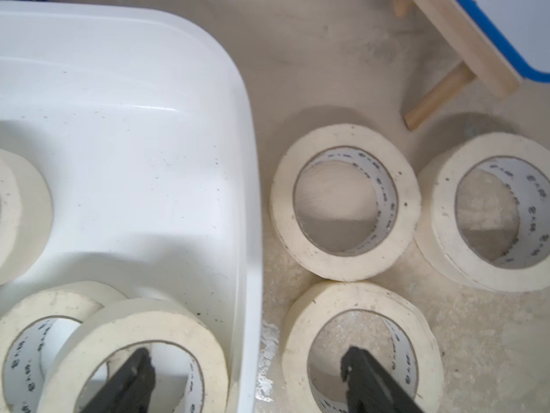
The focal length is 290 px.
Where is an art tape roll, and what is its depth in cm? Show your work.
Position in the image: (540, 256)
Edge pixels: (499, 291), (505, 133)
Span in pixels = √((505 − 499)² + (291 − 133)²) = 158 px
True span ≈ 11.4 cm
Distance from the camera = focal length × true span / span in pixels = 290 × 11.4 / 158 = 20.9 cm
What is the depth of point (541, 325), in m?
0.25
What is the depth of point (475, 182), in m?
0.27
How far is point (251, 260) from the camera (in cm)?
17.2
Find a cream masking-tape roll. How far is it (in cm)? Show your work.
Position in the image: (356, 145)
Edge pixels: (285, 153), (402, 252)
Span in pixels = √((402 − 285)² + (252 − 153)²) = 153 px
True span ≈ 11.4 cm
Distance from the camera = focal length × true span / span in pixels = 290 × 11.4 / 153 = 21.6 cm
